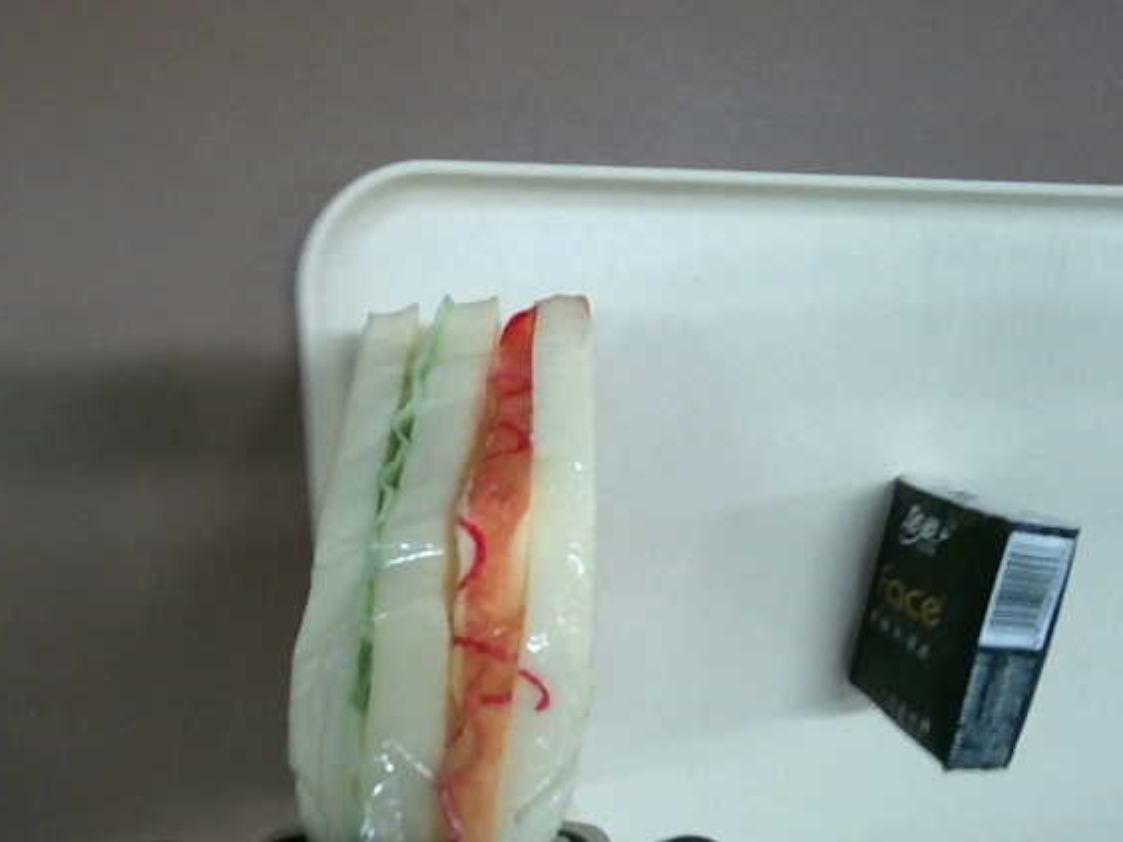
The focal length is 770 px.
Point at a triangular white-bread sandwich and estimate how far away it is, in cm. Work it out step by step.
Pixel: (441, 657)
Endpoints: (303, 626), (590, 626)
Size in pixels = 590 - 303 = 287 px
True size ≈ 4.3 cm
Depth = focal length × true size / size in pixels = 770 × 4.3 / 287 = 11.5 cm
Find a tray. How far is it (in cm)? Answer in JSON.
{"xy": [813, 337], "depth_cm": 23.4}
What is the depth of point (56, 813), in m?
0.231
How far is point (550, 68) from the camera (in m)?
0.208
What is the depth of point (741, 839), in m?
0.268
